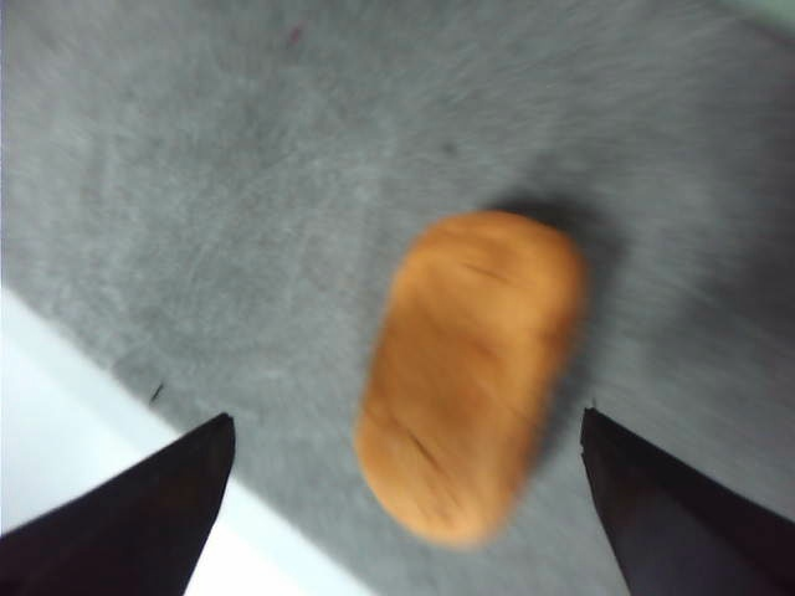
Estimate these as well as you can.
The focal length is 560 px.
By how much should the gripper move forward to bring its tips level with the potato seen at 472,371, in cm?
About 1.1 cm along the axis.
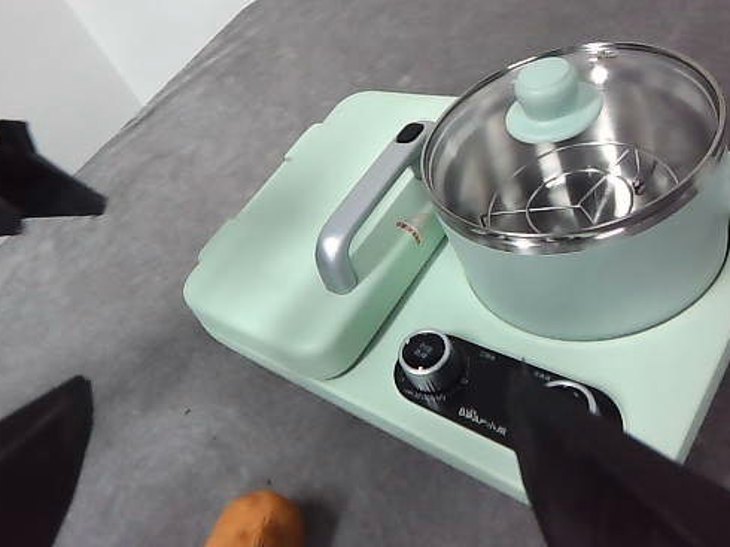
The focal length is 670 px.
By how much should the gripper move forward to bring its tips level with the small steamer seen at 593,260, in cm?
About 20.0 cm along the axis.
